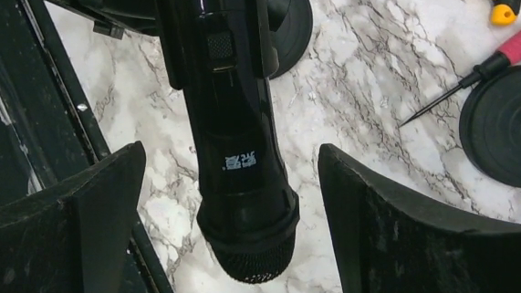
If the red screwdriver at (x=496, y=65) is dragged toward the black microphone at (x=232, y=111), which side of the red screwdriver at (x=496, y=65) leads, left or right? left
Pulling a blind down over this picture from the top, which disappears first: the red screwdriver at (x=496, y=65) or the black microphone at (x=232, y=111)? the red screwdriver
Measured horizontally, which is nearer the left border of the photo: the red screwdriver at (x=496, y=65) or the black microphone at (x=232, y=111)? the black microphone
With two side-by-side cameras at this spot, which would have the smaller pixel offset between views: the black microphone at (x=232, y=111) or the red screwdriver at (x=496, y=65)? the red screwdriver
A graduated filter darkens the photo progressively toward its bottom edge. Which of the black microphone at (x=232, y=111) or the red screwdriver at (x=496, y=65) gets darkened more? the black microphone
